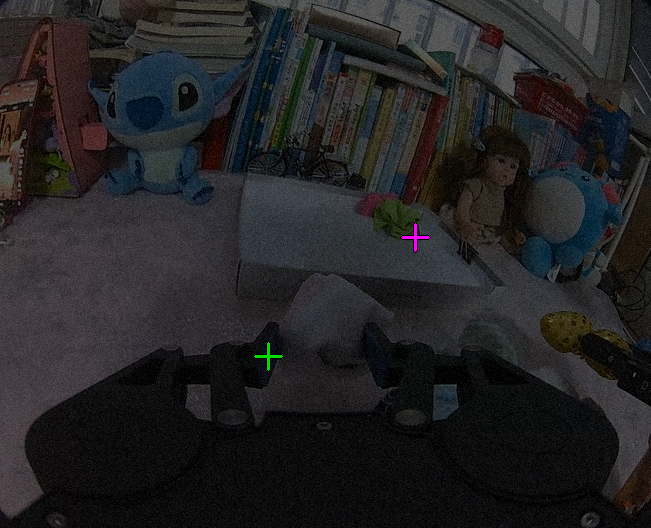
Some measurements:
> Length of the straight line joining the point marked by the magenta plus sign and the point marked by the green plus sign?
~37.0 centimeters.
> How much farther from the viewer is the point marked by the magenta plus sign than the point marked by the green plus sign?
~32.8 centimeters.
